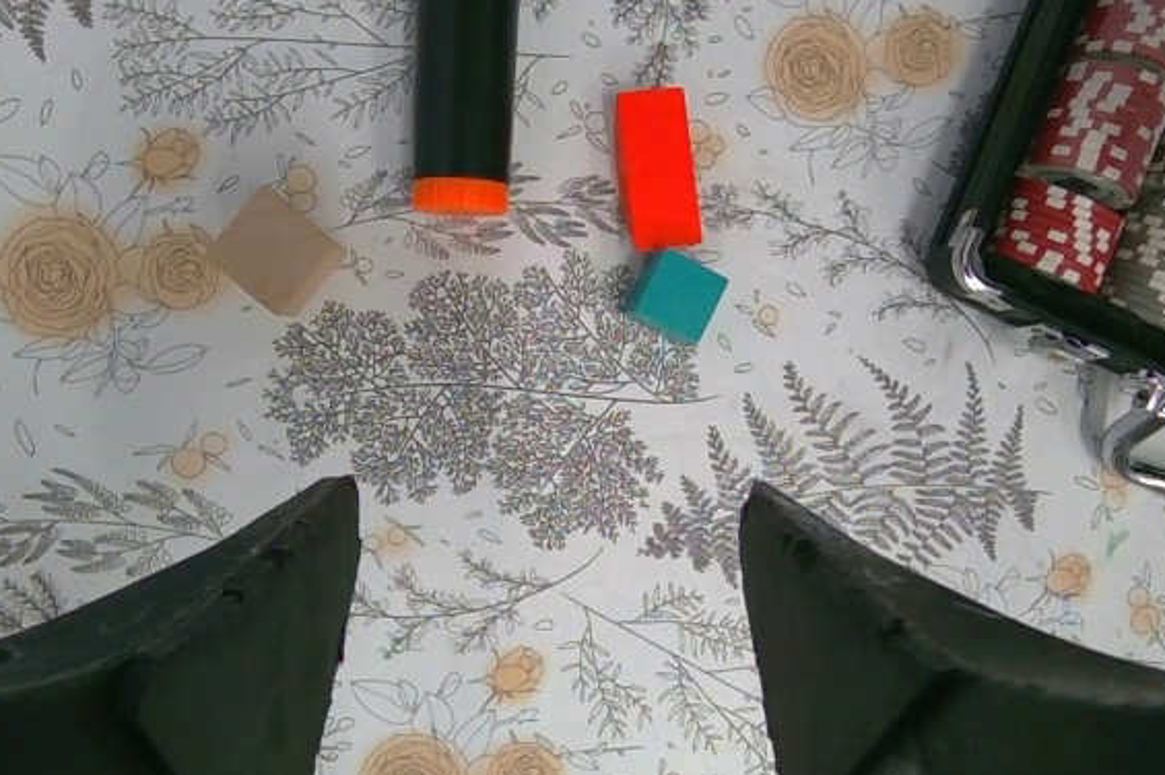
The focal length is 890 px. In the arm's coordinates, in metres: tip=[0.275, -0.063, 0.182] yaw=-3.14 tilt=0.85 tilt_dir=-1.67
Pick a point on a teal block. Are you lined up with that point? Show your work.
Teal block: pixel (677, 293)
Where the gripper would land if lowered vertically: (494, 424)
Error right in the image ~ 0.061 m
Error up in the image ~ 0.046 m
Image right, in the arm's axes = (cos(yaw), sin(yaw)) = (cos(-3.14), sin(-3.14)) = (-1.000, -0.002)
Image up, in the arm's axes = (-sin(yaw), cos(yaw)) = (0.002, -1.000)
Move = error right * image right + error up * image up = 0.061 * (-1.000, -0.002) + 0.046 * (0.002, -1.000) = (-0.061, -0.046) m
Target = tip + move = (0.275, -0.063) + (-0.061, -0.046) = (0.214, -0.109) m
Distance to move = sqrt((-0.061)**2 + (-0.046)**2) = 0.076 m
Lined up (within 0.02 m)? 0.076 >= 0.02, so no
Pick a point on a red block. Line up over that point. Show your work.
Red block: pixel (652, 137)
Where the gripper would land if lowered vertically: (494, 424)
Error right in the image ~ 0.054 m
Error up in the image ~ 0.100 m
Image right, in the arm's axes = (cos(yaw), sin(yaw)) = (cos(-3.14), sin(-3.14)) = (-1.000, -0.002)
Image up, in the arm's axes = (-sin(yaw), cos(yaw)) = (0.002, -1.000)
Move = error right * image right + error up * image up = 0.054 * (-1.000, -0.002) + 0.100 * (0.002, -1.000) = (-0.054, -0.100) m
Target = tip + move = (0.275, -0.063) + (-0.054, -0.100) = (0.221, -0.163) m
Distance to move = sqrt((-0.054)**2 + (-0.100)**2) = 0.114 m
Lined up before moving (within 0.02 m)? 0.114 >= 0.02, so no
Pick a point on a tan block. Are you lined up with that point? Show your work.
Tan block: pixel (277, 252)
Where the gripper would land if lowered vertically: (494, 424)
Error right in the image ~ -0.070 m
Error up in the image ~ 0.057 m
Image right, in the arm's axes = (cos(yaw), sin(yaw)) = (cos(-3.14), sin(-3.14)) = (-1.000, -0.002)
Image up, in the arm's axes = (-sin(yaw), cos(yaw)) = (0.002, -1.000)
Move = error right * image right + error up * image up = -0.070 * (-1.000, -0.002) + 0.057 * (0.002, -1.000) = (0.070, -0.057) m
Target = tip + move = (0.275, -0.063) + (0.070, -0.057) = (0.345, -0.120) m
Distance to move = sqrt(0.070**2 + (-0.057)**2) = 0.090 m
Lined up (within 0.02 m)? 0.090 >= 0.02, so no
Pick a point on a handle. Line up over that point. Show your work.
Handle: pixel (1161, 411)
Where the gripper would land if lowered vertically: (494, 424)
Error right in the image ~ 0.238 m
Error up in the image ~ 0.006 m
Image right, in the arm's axes = (cos(yaw), sin(yaw)) = (cos(-3.14), sin(-3.14)) = (-1.000, -0.002)
Image up, in the arm's axes = (-sin(yaw), cos(yaw)) = (0.002, -1.000)
Move = error right * image right + error up * image up = 0.238 * (-1.000, -0.002) + 0.006 * (0.002, -1.000) = (-0.238, -0.006) m
Target = tip + move = (0.275, -0.063) + (-0.238, -0.006) = (0.037, -0.069) m
Distance to move = sqrt((-0.238)**2 + (-0.006)**2) = 0.238 m
Lined up before moving (within 0.02 m)? 0.238 >= 0.02, so no
